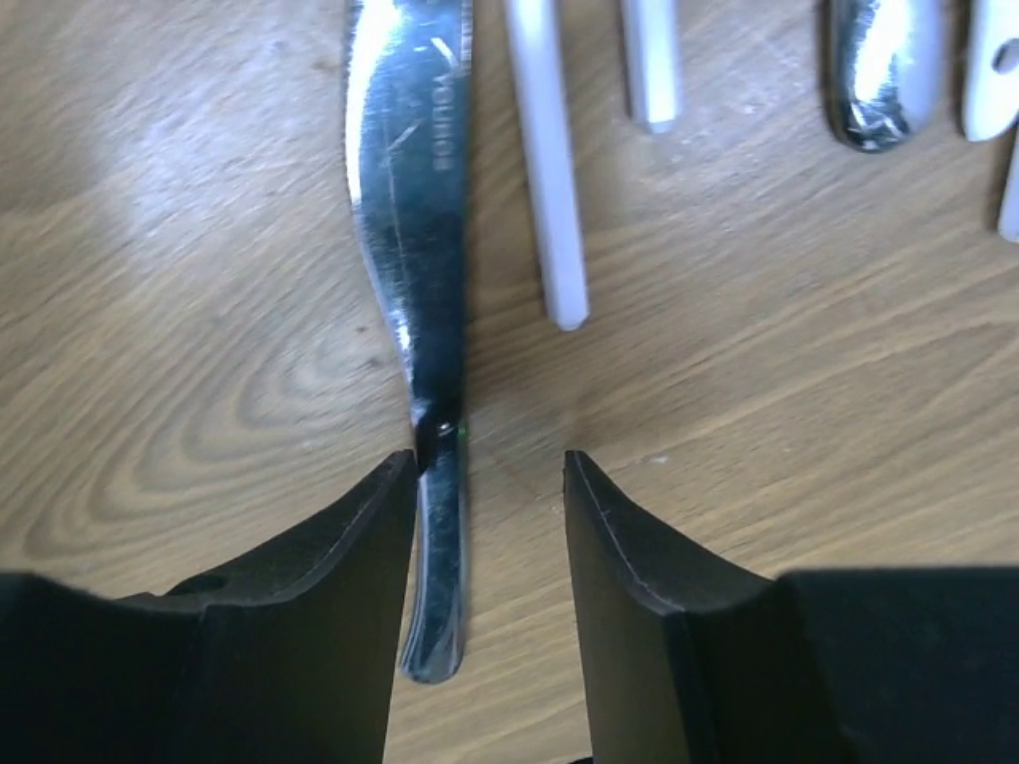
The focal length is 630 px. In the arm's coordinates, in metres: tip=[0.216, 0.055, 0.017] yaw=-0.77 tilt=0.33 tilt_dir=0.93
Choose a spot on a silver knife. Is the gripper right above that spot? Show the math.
Silver knife: at (417, 239)
Spot straight below the gripper: (490, 447)
Offset right in the image: about -0.013 m
Offset up in the image: about 0.055 m
Image right, in the arm's axes = (cos(yaw), sin(yaw)) = (cos(-0.77), sin(-0.77)) = (0.718, -0.696)
Image up, in the arm's axes = (-sin(yaw), cos(yaw)) = (0.696, 0.718)
Move = offset right * image right + offset up * image up = -0.013 * (0.718, -0.696) + 0.055 * (0.696, 0.718) = (0.029, 0.049) m
Target = tip + move = (0.216, 0.055) + (0.029, 0.049) = (0.245, 0.104) m
Length of the move = sqrt(0.029^2 + 0.049^2) = 0.057 m
Lined up (within 0.02 m)? 0.057 >= 0.02, so no
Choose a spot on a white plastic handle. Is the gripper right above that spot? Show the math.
White plastic handle: at (550, 159)
Spot straight below the gripper: (490, 447)
Offset right in the image: about 0.013 m
Offset up in the image: about 0.070 m
Image right, in the arm's axes = (cos(yaw), sin(yaw)) = (cos(-0.77), sin(-0.77)) = (0.718, -0.696)
Image up, in the arm's axes = (-sin(yaw), cos(yaw)) = (0.696, 0.718)
Move = offset right * image right + offset up * image up = 0.013 * (0.718, -0.696) + 0.070 * (0.696, 0.718) = (0.058, 0.041) m
Target = tip + move = (0.216, 0.055) + (0.058, 0.041) = (0.274, 0.096) m
Length of the move = sqrt(0.058^2 + 0.041^2) = 0.071 m
Lined up (within 0.02 m)? 0.071 >= 0.02, so no
